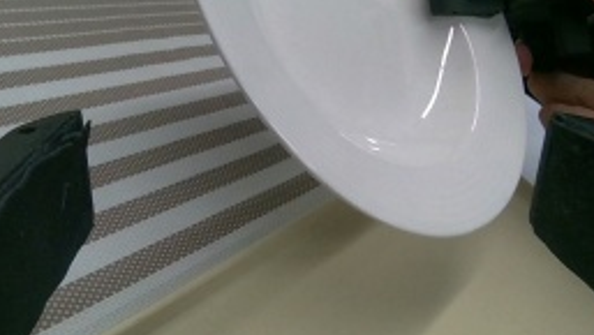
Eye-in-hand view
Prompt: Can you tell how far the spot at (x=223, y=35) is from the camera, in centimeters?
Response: About 15.5 cm from the camera.

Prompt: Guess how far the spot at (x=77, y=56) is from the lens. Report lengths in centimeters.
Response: Close to 26.0 cm.

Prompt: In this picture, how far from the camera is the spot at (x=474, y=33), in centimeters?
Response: That's 27.8 cm.

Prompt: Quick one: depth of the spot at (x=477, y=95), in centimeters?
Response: Looks like 26.2 cm.

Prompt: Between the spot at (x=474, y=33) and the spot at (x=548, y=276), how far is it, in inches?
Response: I'd say 6.0 in.

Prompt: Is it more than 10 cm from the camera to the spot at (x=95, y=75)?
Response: Yep.

